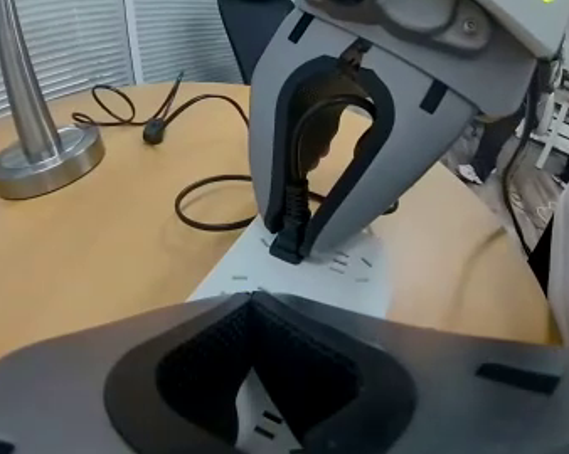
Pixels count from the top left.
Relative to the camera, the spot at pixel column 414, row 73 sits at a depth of 8.3 cm.
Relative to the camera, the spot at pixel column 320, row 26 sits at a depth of 9.1 cm.
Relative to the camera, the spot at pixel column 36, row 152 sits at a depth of 19.2 cm.
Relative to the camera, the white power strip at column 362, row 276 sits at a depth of 14.0 cm.
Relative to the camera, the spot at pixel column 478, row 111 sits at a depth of 8.1 cm.
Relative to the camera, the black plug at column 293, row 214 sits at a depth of 13.4 cm.
